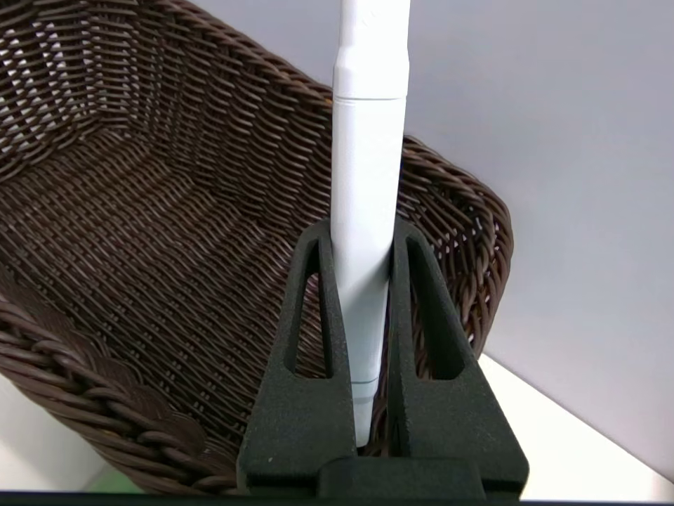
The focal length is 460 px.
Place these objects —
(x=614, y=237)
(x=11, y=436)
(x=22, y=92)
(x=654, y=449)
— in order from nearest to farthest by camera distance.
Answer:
1. (x=11, y=436)
2. (x=614, y=237)
3. (x=22, y=92)
4. (x=654, y=449)

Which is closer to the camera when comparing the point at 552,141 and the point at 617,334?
the point at 552,141

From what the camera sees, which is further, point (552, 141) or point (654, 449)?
point (654, 449)

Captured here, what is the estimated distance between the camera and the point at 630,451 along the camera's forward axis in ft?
0.987

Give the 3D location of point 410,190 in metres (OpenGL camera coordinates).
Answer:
(0.040, 0.034, -0.251)

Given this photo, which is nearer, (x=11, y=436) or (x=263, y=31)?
(x=11, y=436)

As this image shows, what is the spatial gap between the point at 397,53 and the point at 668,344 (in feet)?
0.781

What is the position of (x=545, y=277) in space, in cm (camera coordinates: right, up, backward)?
(11.6, -1.4, -25.8)

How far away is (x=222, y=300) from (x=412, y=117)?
0.148m

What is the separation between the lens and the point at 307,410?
7.5cm

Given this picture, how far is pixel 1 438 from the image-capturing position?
19.7cm

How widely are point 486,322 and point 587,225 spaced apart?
0.290ft

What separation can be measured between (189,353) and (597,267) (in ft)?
0.716

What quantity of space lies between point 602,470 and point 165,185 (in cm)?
33.0

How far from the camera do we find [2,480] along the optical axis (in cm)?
18.8

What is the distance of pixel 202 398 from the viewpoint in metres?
0.228

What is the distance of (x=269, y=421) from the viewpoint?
72 millimetres

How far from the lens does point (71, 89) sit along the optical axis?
0.908 ft

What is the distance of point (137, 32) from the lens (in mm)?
274

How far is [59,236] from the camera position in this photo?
0.832 feet

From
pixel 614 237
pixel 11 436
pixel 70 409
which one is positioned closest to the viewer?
pixel 70 409

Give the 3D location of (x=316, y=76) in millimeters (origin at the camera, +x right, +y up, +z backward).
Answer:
(-11, 99, -256)

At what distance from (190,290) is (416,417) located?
0.705 ft
